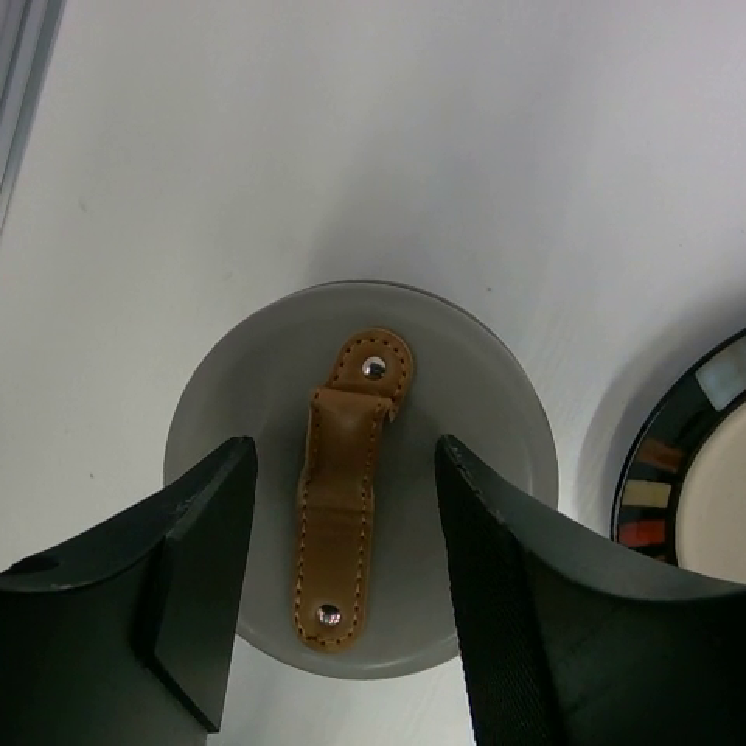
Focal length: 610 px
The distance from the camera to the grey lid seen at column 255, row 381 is 16.7 cm.
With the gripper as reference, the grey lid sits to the left.
